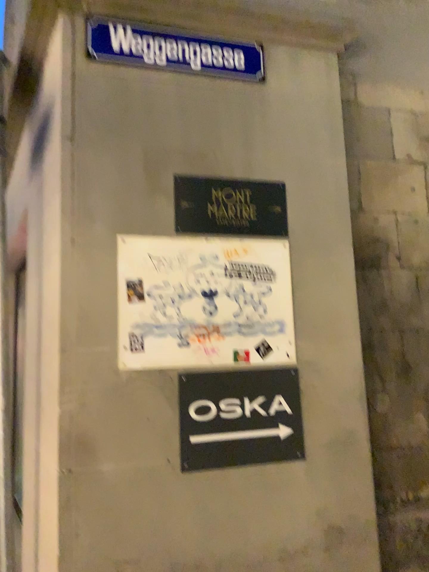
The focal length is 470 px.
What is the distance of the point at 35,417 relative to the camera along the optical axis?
2326 mm

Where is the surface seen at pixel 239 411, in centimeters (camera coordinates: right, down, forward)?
(11, 57, 206)

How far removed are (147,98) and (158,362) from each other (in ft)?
3.91

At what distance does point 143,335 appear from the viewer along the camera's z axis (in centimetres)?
199

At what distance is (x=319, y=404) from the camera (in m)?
2.17

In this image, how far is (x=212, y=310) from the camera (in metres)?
2.09

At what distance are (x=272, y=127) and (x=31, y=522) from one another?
2215 mm

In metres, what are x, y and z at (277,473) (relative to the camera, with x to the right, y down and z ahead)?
(0.28, 0.84, 2.06)

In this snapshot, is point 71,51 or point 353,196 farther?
point 353,196

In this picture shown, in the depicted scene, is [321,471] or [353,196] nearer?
[321,471]

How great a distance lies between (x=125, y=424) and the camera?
6.30ft

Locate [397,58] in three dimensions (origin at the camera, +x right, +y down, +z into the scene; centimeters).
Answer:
(107, -129, 275)

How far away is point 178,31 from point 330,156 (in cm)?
95

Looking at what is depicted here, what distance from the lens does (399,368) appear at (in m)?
2.41

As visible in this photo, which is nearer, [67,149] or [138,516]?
[138,516]

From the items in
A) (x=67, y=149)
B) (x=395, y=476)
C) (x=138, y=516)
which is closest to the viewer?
(x=138, y=516)

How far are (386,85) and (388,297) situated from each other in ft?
4.00

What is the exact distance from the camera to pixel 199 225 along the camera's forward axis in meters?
2.14

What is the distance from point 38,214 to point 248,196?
1092 millimetres

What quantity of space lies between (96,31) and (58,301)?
1.23 metres

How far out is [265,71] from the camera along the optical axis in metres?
2.37

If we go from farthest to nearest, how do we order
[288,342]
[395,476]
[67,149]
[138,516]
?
[395,476], [288,342], [67,149], [138,516]

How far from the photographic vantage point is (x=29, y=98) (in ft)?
8.98
